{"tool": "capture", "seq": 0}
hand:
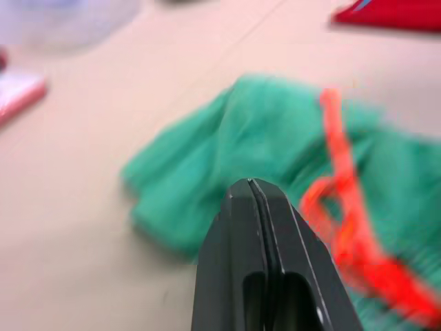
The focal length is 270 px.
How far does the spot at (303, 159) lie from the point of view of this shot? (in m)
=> 0.145 metres
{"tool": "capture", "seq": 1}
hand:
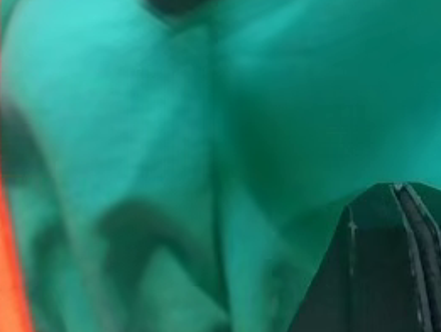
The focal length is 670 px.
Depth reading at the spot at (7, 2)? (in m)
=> 0.116 metres
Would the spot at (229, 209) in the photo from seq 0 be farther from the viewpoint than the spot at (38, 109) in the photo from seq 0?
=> nope
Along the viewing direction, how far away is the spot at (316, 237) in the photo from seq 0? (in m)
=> 0.066 metres
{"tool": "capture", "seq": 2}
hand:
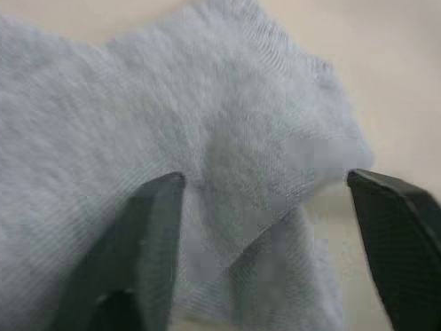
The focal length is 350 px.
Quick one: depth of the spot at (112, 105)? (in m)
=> 0.096 metres
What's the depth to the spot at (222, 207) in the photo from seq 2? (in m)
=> 0.103 metres
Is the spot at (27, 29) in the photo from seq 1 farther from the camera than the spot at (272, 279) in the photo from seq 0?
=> yep
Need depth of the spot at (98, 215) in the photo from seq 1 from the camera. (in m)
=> 0.090 metres
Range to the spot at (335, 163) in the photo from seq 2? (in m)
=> 0.109 metres
